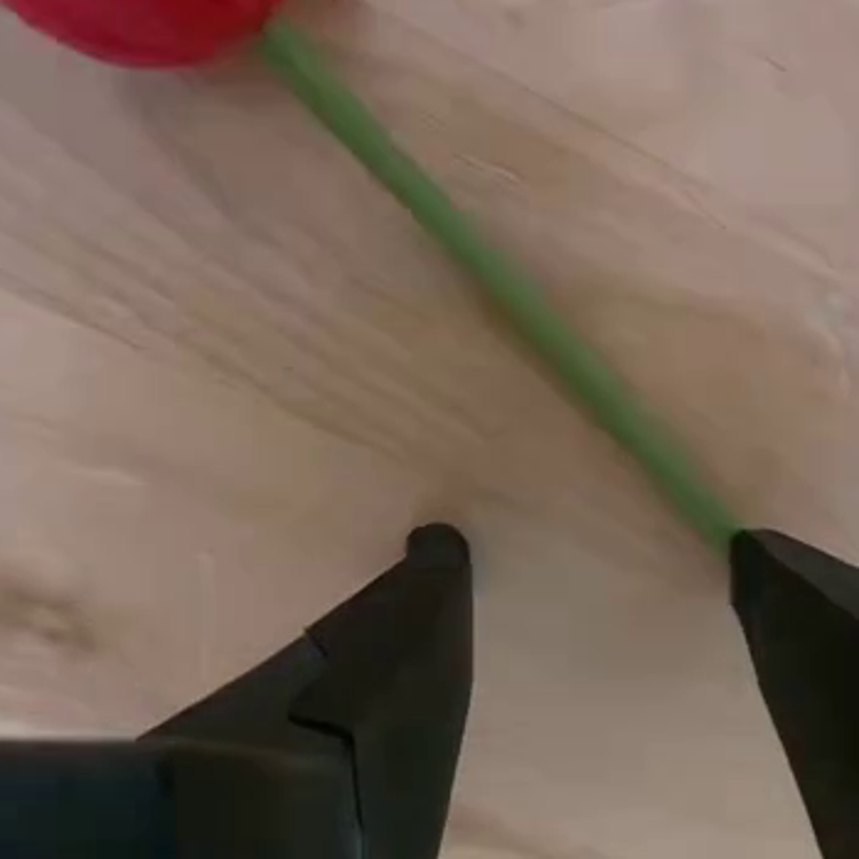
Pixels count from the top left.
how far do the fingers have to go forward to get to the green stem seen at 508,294 approximately 1.0 cm
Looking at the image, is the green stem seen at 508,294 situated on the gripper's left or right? left
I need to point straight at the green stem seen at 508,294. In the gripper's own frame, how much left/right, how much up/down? left 1.4 cm, then up 3.5 cm
